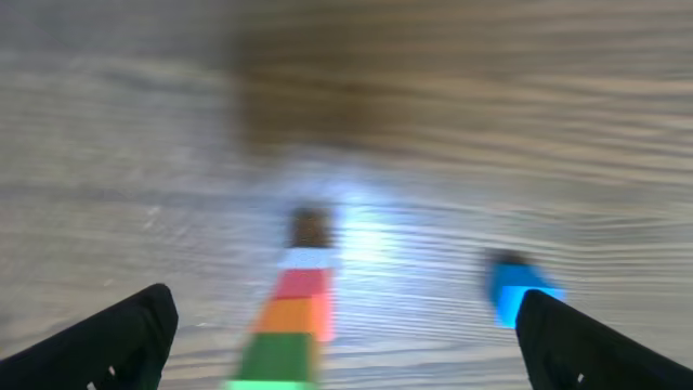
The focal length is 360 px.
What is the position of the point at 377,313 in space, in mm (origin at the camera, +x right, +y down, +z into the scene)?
(21, 72, 224)

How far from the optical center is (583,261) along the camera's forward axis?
0.21 m

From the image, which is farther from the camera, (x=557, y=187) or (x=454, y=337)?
(x=454, y=337)

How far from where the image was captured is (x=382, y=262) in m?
0.21

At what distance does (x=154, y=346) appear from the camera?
3.49 inches

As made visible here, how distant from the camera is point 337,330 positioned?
0.748 feet

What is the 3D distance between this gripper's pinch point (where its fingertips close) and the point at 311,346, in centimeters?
4.6

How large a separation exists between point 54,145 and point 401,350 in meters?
0.24

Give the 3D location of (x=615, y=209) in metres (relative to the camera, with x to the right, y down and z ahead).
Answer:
(0.154, 0.006, 0.200)

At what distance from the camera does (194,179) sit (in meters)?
0.21

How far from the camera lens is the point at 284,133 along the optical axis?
19.7 centimetres

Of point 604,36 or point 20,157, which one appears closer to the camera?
point 604,36

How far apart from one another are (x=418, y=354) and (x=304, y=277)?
106 mm

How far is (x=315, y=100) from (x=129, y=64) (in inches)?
4.05

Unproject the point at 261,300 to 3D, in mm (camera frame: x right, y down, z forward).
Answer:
(-53, 65, 225)

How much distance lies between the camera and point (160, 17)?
184 millimetres

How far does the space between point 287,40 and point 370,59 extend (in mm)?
45

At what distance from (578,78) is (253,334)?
0.20m

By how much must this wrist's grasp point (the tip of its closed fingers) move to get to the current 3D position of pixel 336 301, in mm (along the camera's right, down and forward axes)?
(-6, 34, 123)

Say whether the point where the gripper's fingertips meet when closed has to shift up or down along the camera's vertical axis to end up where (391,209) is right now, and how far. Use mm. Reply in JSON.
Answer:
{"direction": "up", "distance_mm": 24}

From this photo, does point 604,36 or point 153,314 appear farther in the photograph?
point 604,36

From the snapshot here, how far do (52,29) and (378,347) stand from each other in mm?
261

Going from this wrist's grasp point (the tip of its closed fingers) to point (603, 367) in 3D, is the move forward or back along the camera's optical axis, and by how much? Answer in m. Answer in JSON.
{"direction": "back", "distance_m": 0.033}

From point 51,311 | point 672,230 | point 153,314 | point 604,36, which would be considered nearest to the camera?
point 153,314

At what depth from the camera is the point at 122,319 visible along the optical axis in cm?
7.8

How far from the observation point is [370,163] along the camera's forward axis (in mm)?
199

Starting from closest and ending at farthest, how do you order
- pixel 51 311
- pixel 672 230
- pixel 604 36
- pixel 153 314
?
pixel 153 314
pixel 604 36
pixel 672 230
pixel 51 311
